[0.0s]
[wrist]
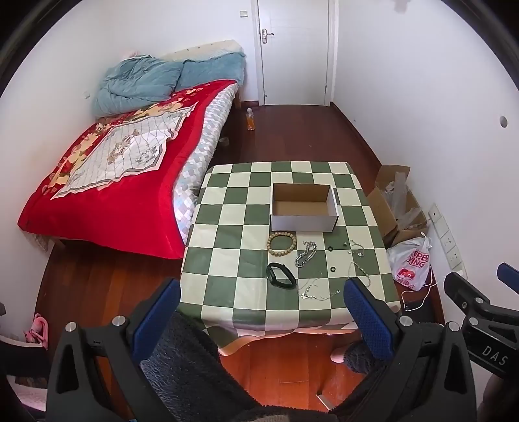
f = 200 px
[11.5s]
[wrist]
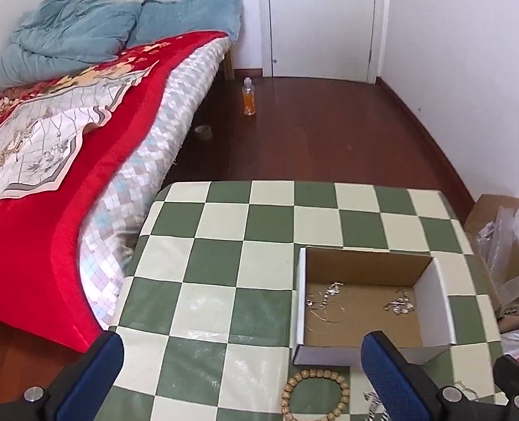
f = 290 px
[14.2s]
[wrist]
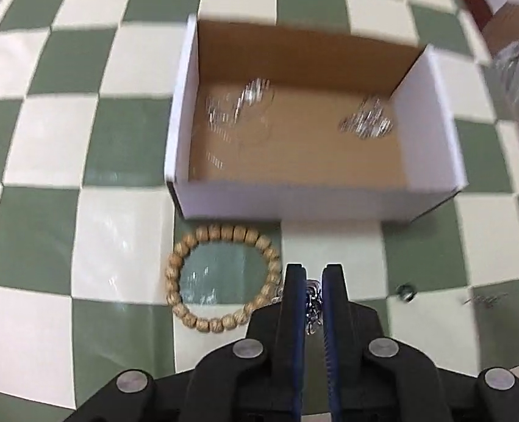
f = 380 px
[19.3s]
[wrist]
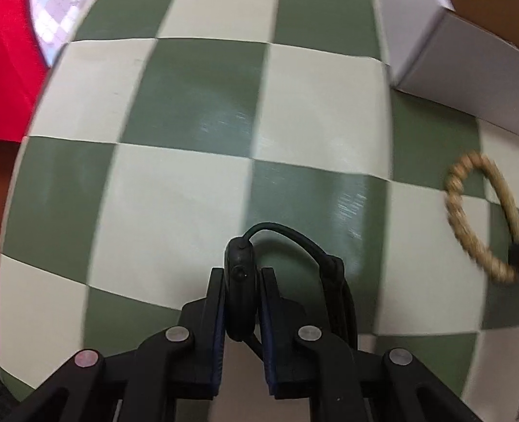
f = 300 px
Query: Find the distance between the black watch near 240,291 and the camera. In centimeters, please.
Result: Around 10.1 cm.
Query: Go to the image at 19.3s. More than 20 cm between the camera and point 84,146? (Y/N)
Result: N.
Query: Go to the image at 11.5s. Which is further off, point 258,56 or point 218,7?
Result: Point 258,56.
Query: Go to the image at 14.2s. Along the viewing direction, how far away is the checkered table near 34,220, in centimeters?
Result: Around 24.6 cm.
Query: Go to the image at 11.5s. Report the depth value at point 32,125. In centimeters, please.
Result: Around 78.8 cm.
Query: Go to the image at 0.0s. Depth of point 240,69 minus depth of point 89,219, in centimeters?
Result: Around 98.4 cm.
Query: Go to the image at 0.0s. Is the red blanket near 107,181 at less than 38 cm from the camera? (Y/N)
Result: N.
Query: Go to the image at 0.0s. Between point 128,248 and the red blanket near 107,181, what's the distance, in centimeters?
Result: Around 32.6 cm.
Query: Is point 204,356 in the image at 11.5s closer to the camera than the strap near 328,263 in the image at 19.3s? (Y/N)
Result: N.
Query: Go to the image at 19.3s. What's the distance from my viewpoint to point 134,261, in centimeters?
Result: Around 13.7 cm.
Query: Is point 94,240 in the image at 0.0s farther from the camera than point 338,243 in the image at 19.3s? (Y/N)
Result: Y.
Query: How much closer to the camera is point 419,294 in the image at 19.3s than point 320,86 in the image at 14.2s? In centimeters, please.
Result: 16.3 cm.
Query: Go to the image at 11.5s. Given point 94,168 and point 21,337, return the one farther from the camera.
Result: Point 21,337.
